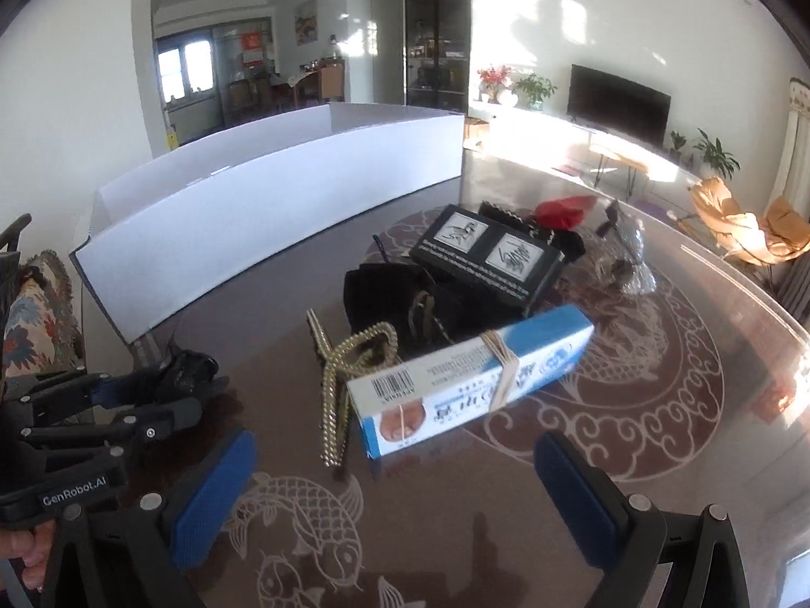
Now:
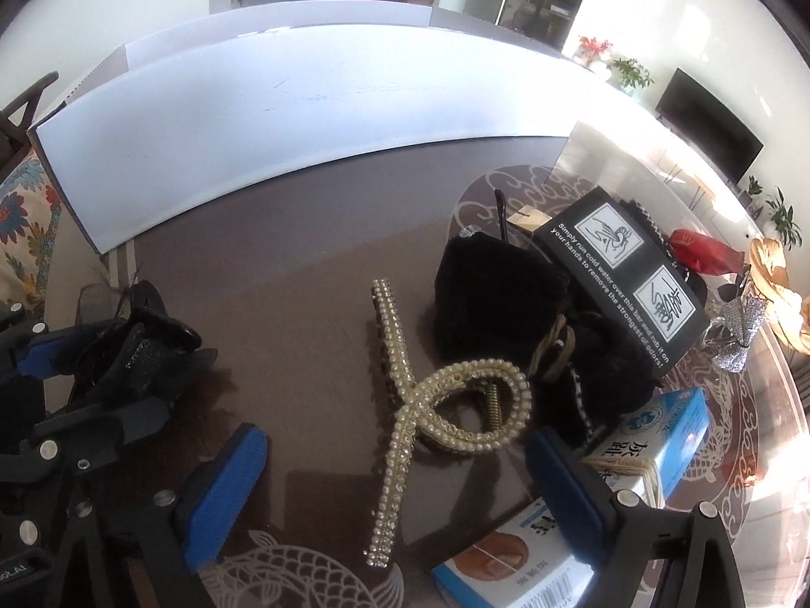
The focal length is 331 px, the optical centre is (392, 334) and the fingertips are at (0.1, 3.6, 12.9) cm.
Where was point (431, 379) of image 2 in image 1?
[341, 345]
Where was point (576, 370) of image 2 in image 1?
[437, 317]
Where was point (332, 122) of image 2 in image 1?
[271, 225]
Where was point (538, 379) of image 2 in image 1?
[421, 333]
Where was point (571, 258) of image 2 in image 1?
[434, 258]
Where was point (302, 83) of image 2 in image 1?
[243, 205]
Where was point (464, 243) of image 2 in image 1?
[355, 273]
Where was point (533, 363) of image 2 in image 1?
[410, 322]
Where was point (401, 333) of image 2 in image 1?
[322, 329]
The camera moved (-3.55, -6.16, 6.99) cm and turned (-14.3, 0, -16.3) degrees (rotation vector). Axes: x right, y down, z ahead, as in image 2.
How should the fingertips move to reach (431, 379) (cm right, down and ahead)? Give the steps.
Match in image 1: (341, 345)
Lens distortion: small
With the camera's turn undone = (341, 345) rotated by (14.3, 0, 16.3) degrees = (350, 247)
Shift in y = 247 - 379 = -132 px
Pixels from centre = 247 - 334 = -87 px
Depth = (focal length * move down - pixels from centre * move ahead) / shift = (331 * (-6.16) - (-87) * 6.99) / (-132) = (-2038.96 - (-608.13)) / (-132) = -1430.83 / (-132) = 10.8 cm
Right of the camera = (x - centre x) * depth / focal length = (431 - 392) * 10.8 / 331 = 1.3 cm
Down from the camera = (y - centre y) * depth / focal length = (379 - 334) * 10.8 / 331 = 1.5 cm
Offset = (right, down, depth) - fingertips = (1.3, 1.5, 10.8) - (0.1, 3.6, 12.9) = (1.2, -2.1, -2.1) cm
Is that point where the fingertips would close? no
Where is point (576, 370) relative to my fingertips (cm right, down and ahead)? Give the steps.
Match in image 1: (437, 317)
Lens distortion: significant, but it mostly cancels in the depth
With the camera's turn undone = (437, 317) rotated by (14.3, 0, 16.3) degrees = (454, 247)
Shift in y = 247 - 370 = -123 px
Pixels from centre = 247 - 334 = -87 px
Depth = (focal length * move down - pixels from centre * move ahead) / shift = (331 * (-6.16) - (-87) * 6.99) / (-123) = (-2038.96 - (-608.13)) / (-123) = -1430.83 / (-123) = 11.6 cm
Right of the camera: about 7.2 cm
Down from the camera: about 1.4 cm
Offset = (right, down, depth) - fingertips = (7.2, 1.4, 11.6) - (0.1, 3.6, 12.9) = (7.1, -2.2, -1.3) cm
Is that point where the fingertips would close? no
